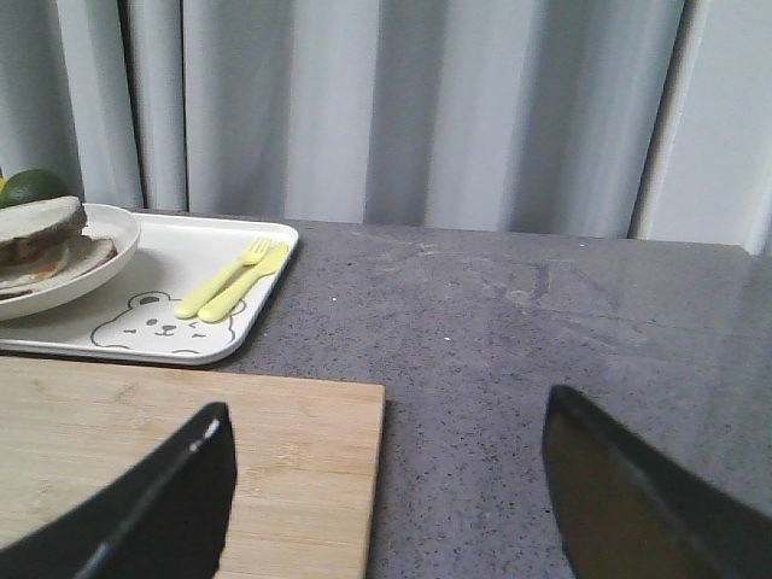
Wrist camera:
Query: To get my fingers lined up with the cutting board @ (79, 421), which way and how far do I move sideways?
Result: Around 195 mm to the left.
Query: Along the gripper's pointing direction, how far is the fingertip plane from the cutting board @ (79, 421)?
Result: Roughly 221 mm ahead of the tips.
